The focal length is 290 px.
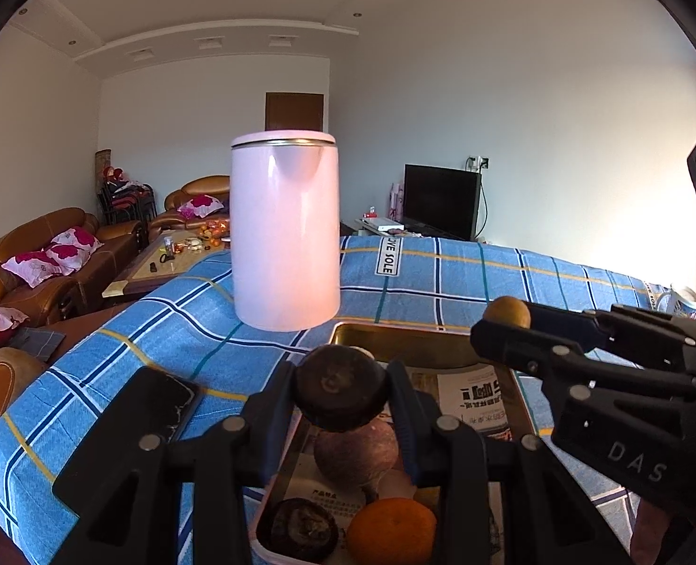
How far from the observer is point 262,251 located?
0.29 m

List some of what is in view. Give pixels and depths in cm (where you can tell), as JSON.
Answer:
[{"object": "tall pale pink kettle", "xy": [286, 230], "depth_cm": 28.1}, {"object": "shallow pink rectangular tin tray", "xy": [273, 551]}, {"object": "bright orange citrus fruit", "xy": [392, 529], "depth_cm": 9.6}, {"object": "blue checked cloth", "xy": [490, 280], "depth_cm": 41.4}, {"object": "dark television", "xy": [442, 200], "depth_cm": 179.5}]

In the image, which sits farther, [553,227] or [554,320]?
[553,227]

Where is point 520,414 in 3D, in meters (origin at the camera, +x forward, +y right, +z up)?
(0.173, 0.131, -0.098)

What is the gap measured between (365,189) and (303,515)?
10.842 ft

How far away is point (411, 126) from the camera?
7.272 ft

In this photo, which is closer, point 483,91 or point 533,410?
point 533,410

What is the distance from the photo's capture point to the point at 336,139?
376.4 centimetres

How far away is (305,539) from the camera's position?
9.7cm

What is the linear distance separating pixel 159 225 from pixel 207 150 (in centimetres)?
138.9

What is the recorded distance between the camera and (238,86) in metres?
3.21

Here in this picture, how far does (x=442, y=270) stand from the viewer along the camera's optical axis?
1.411 feet

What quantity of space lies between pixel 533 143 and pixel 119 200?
411.6 centimetres

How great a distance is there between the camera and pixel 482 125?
59.94 inches

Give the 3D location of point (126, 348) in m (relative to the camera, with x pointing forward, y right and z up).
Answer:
(0.213, -0.214, -0.061)

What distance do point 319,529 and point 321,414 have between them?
2.96 inches

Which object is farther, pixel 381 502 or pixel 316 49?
pixel 316 49

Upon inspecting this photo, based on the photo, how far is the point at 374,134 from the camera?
2.83 meters
